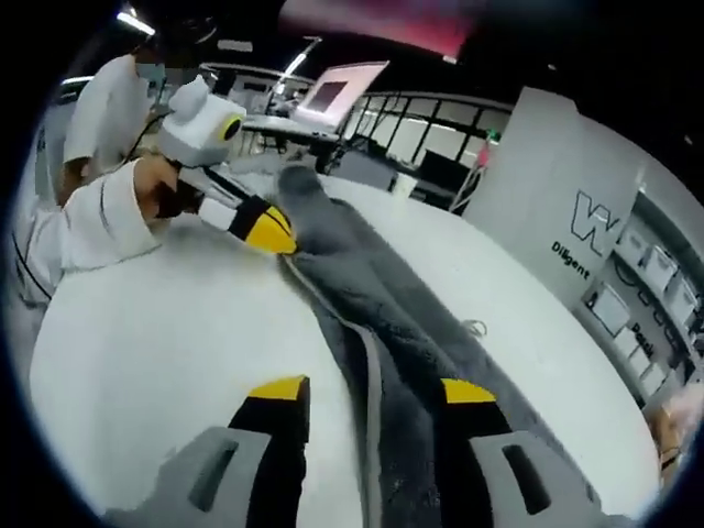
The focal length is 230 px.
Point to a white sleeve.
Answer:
[92, 226]

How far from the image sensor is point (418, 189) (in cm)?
241.0

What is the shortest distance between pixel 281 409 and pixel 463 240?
0.68m

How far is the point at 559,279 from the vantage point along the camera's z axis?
183.0 cm

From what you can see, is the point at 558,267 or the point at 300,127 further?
the point at 558,267

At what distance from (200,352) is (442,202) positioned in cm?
288.0

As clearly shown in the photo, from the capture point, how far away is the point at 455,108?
11.007 feet

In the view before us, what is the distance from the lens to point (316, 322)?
190mm

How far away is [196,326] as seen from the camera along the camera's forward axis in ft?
0.44

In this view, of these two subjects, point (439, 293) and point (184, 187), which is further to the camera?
point (439, 293)

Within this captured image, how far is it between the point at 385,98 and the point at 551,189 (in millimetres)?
5072

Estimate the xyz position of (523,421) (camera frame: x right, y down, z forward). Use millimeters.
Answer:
(160, 151, 161)

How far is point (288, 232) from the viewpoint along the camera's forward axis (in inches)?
8.59

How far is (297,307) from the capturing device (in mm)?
196

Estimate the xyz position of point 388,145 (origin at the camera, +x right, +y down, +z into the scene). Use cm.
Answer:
(54.1, -302.0, 490.6)

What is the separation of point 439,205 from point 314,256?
272.4 cm

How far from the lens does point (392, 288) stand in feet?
0.88
